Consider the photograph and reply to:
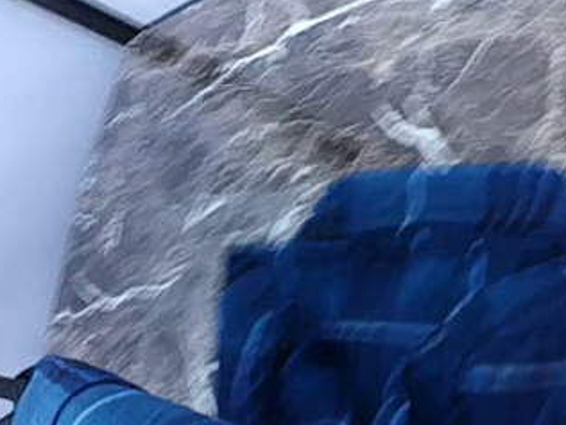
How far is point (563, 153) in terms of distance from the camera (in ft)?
0.845

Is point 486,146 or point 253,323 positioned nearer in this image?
point 486,146

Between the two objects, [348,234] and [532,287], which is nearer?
[532,287]

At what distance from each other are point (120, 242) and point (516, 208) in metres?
0.418

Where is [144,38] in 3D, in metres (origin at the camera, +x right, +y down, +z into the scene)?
(-0.171, -0.211, 0.718)

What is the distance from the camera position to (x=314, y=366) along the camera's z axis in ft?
1.036

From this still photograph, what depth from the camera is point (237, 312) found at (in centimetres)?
37.1

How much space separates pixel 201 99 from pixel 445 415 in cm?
38.1

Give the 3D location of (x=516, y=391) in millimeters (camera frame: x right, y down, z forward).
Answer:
(91, 70, 220)

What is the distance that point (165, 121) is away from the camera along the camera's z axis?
0.585 meters

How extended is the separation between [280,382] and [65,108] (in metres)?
0.553

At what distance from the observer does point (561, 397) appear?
0.206 meters

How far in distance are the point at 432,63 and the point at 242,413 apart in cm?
22.7

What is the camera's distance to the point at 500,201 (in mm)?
262

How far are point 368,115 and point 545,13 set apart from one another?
123 millimetres

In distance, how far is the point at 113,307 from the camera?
0.553 meters

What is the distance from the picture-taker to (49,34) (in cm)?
73.8

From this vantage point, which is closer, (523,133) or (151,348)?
(523,133)

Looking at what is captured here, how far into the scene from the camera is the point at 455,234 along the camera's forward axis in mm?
274

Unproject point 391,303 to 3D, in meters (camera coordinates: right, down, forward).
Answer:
(0.052, 0.044, 0.291)

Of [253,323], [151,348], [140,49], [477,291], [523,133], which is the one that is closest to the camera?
[477,291]

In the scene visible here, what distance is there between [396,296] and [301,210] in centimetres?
11.2

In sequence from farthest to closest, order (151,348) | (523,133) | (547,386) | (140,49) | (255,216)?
1. (140,49)
2. (151,348)
3. (255,216)
4. (523,133)
5. (547,386)
